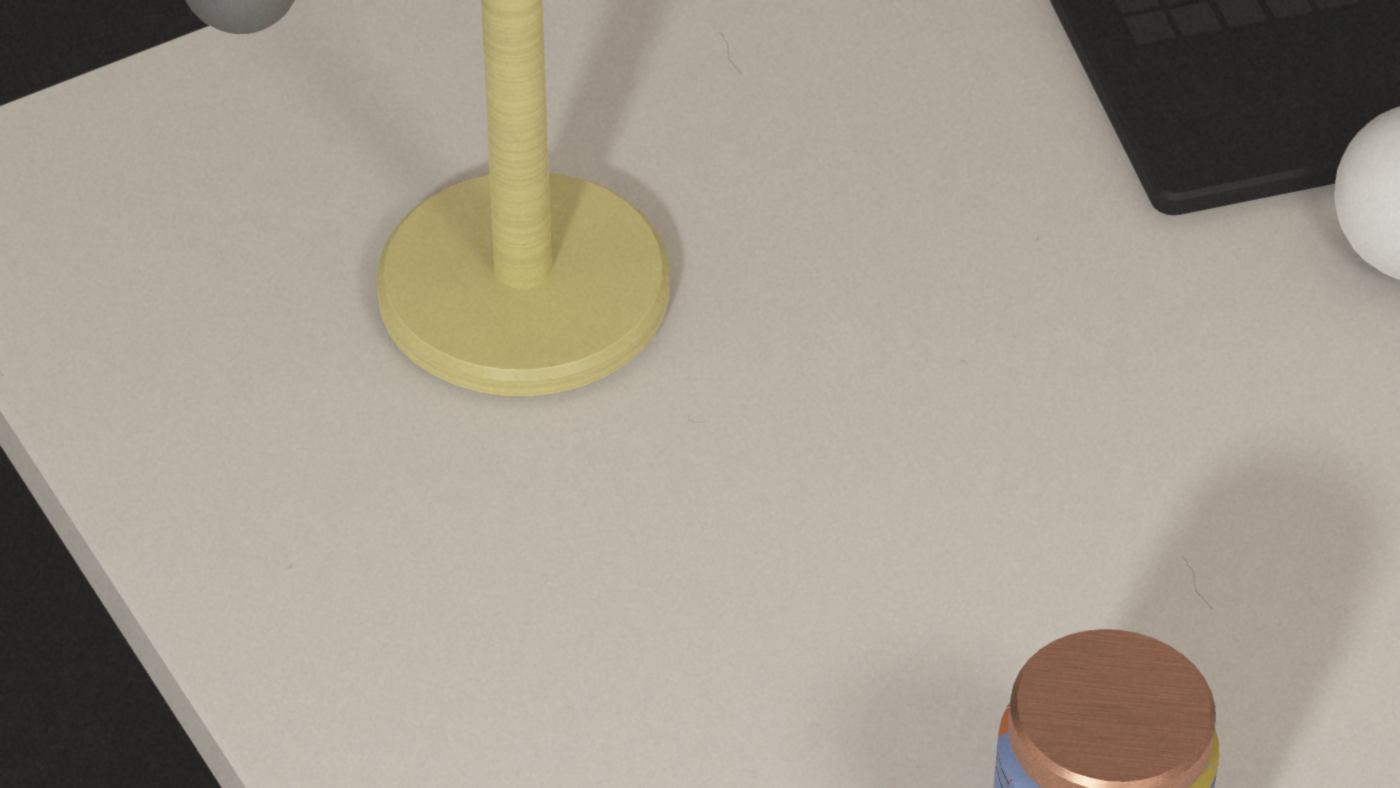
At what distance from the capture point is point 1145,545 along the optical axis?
57.29 inches

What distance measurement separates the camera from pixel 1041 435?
149.0cm

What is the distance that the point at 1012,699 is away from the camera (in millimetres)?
1269

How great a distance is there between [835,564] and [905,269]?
14.7cm

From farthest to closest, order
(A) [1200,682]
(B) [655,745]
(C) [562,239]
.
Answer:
1. (C) [562,239]
2. (B) [655,745]
3. (A) [1200,682]

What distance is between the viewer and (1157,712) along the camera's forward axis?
1264 mm

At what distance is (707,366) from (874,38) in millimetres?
189

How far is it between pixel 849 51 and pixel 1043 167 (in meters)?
0.097

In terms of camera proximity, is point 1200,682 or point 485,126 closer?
point 1200,682

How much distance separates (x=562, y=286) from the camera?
152.0 cm

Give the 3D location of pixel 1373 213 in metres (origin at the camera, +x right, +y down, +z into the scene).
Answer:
(0.245, -0.066, 1.505)

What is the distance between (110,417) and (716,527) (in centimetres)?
22.5

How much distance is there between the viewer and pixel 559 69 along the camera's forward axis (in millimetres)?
1619

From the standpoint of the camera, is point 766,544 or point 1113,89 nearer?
point 766,544

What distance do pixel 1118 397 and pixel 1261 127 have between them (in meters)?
0.144

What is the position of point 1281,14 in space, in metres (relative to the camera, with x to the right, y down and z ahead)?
(0.228, -0.149, 1.623)

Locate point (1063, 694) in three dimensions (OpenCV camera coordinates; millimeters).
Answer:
(112, 92, 1269)

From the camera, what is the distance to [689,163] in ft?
5.197

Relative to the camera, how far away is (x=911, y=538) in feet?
4.781

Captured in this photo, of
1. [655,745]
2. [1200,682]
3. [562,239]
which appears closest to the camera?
[1200,682]

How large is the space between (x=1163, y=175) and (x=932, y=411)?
0.469ft

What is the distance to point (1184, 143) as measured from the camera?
1.575 m

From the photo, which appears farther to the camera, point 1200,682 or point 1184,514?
point 1184,514
